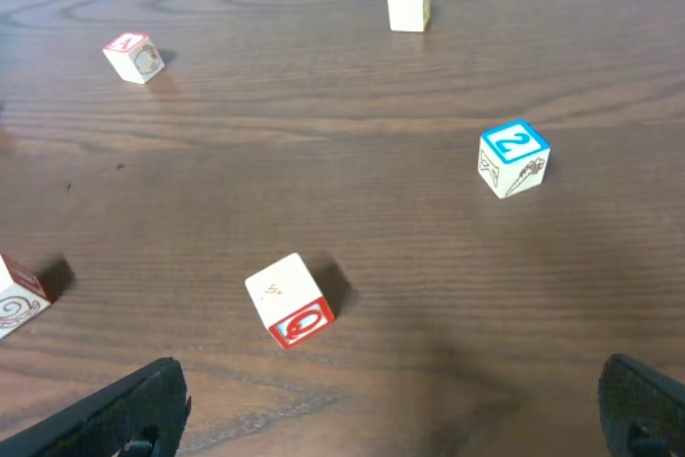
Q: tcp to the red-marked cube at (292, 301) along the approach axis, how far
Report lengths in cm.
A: 10.0 centimeters
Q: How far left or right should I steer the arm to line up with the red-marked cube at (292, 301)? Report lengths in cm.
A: Left: 4.6 centimeters
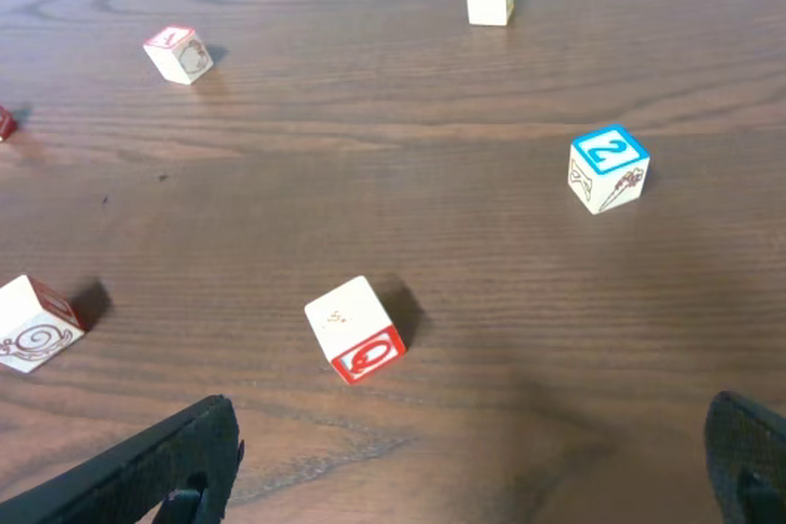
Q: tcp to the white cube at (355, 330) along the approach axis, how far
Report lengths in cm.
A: 10.0 centimeters
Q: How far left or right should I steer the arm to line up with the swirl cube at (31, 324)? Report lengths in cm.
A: Left: 20.5 centimeters
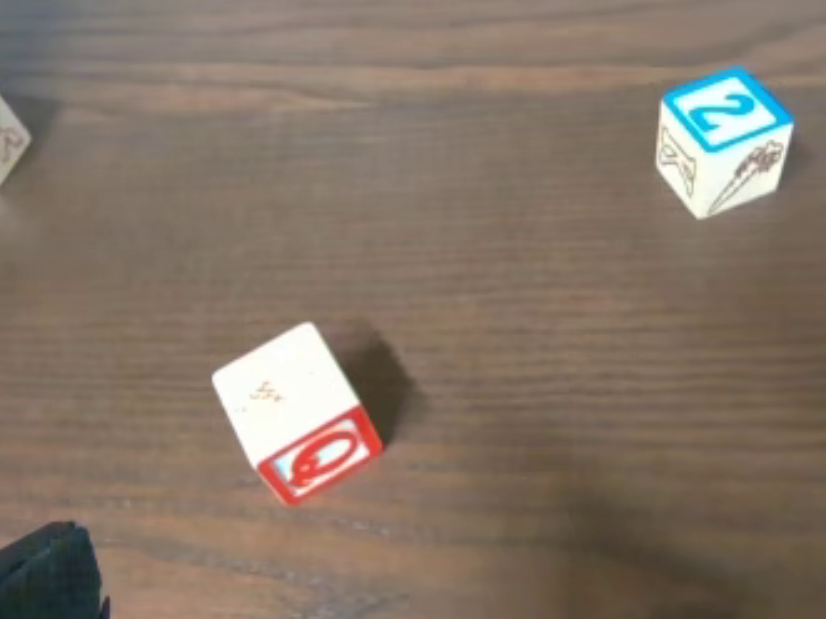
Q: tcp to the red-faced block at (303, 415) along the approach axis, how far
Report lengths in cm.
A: 10.0 centimeters
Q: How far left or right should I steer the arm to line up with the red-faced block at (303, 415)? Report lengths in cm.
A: Left: 4.6 centimeters
